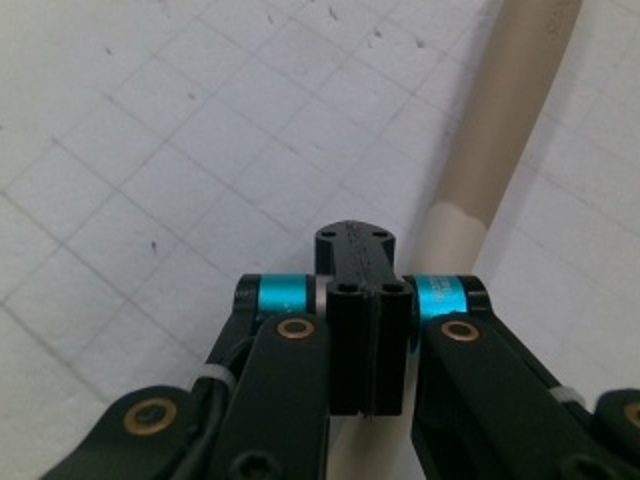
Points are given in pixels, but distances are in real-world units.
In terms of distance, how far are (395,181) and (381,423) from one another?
6.5cm

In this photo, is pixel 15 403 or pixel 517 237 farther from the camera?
pixel 517 237

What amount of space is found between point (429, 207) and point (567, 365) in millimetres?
53

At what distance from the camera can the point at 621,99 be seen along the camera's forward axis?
0.140 m

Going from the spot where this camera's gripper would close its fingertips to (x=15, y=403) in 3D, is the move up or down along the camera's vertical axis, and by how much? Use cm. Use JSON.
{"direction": "down", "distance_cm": 3.0}

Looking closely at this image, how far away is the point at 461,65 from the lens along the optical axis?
0.459 ft

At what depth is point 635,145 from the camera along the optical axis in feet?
0.440

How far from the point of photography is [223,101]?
5.09 inches

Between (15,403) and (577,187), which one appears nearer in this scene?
(15,403)

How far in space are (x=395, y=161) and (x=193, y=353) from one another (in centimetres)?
7.6

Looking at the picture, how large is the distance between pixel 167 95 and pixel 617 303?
0.457 ft

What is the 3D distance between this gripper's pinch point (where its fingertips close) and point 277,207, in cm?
2.5

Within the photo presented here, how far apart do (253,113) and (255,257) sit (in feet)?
0.147

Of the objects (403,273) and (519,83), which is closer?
(403,273)

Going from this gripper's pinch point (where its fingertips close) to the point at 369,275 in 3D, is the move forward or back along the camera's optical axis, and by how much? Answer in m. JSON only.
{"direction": "back", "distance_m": 0.036}

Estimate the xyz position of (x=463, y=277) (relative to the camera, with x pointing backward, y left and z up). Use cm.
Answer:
(-8.1, -2.6, -0.7)

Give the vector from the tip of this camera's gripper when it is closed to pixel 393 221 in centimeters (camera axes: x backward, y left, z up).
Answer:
(-0.6, -1.3, 1.3)

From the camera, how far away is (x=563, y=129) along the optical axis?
0.134 metres

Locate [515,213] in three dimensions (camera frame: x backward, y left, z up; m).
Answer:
(-0.123, -0.055, 0.008)

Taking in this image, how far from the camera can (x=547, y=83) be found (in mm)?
136

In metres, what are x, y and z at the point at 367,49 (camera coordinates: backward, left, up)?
(-0.139, -0.015, 0.061)

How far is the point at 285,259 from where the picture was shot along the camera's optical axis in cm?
11.4

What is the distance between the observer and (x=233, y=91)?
13.1cm

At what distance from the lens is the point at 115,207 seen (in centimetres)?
11.6
